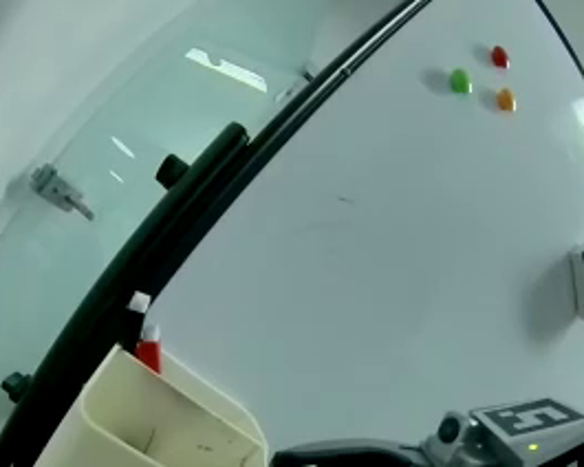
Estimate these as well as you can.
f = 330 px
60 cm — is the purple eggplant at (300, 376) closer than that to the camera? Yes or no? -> I can't answer that: there isn't a purple eggplant in the photo.
